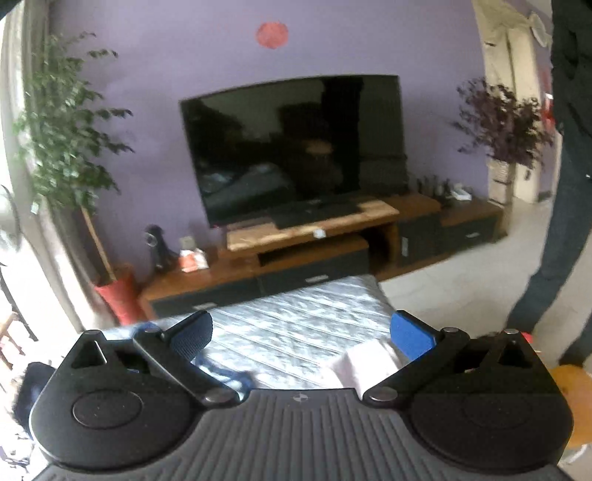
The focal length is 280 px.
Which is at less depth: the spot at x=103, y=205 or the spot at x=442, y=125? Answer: The spot at x=103, y=205.
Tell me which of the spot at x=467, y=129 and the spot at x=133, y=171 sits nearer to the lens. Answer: The spot at x=133, y=171.
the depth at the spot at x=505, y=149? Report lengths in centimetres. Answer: Approx. 127 cm.
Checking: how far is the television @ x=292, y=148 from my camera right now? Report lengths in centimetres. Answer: Approx. 117 cm.
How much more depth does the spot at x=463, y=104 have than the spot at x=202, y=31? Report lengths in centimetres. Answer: Approx. 45 cm.
